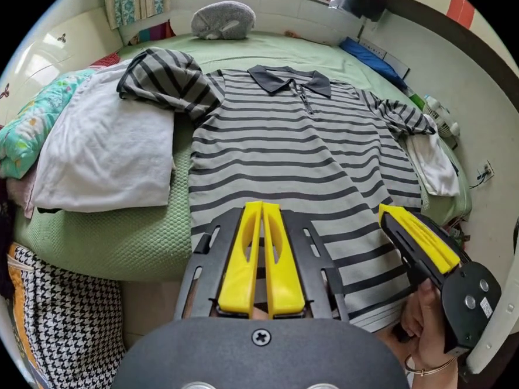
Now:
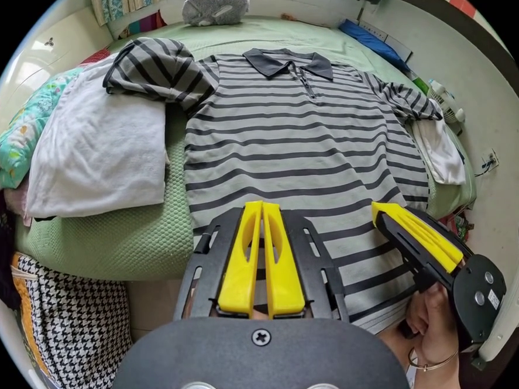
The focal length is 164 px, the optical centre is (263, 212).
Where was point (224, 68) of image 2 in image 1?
[230, 82]
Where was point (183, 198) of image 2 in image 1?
[186, 202]
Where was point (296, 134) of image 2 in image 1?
[294, 146]
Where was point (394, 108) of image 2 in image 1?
[389, 124]
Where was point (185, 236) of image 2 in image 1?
[186, 237]
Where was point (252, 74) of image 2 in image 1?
[255, 90]
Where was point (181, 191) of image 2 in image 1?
[184, 195]
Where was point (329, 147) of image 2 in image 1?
[325, 157]
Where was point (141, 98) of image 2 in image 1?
[152, 105]
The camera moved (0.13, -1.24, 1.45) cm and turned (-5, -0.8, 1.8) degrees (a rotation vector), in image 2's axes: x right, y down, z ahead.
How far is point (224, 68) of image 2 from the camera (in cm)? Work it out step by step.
Same point in image 1: (230, 82)
Lens distortion: too large to triangulate
Depth by eye ≈ 31.1 cm
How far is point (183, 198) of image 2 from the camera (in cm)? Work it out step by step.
Same point in image 1: (186, 202)
Lens distortion: too large to triangulate
Depth by eye ≈ 22.3 cm
